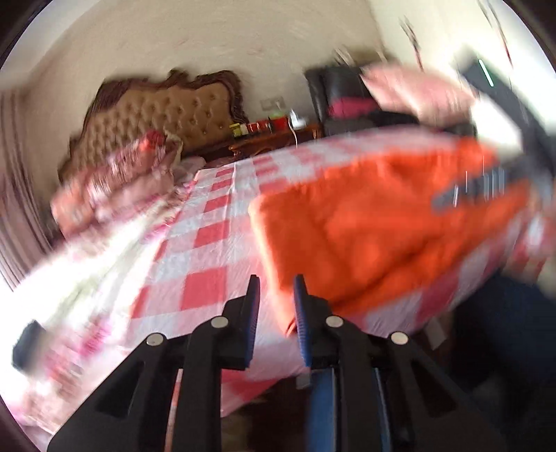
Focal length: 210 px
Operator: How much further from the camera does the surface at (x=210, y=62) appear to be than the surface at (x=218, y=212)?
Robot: 85.3 centimetres
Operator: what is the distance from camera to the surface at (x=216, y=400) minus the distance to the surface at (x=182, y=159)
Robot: -142.2 centimetres
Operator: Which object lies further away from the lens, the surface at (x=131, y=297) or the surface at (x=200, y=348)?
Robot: the surface at (x=131, y=297)
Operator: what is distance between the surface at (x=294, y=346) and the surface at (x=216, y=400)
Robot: 11.7 centimetres
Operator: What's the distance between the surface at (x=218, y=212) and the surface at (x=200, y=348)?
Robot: 32.9 centimetres
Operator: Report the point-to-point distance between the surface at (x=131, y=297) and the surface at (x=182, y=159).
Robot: 130.1 centimetres
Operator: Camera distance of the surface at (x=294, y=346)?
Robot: 14.9 centimetres
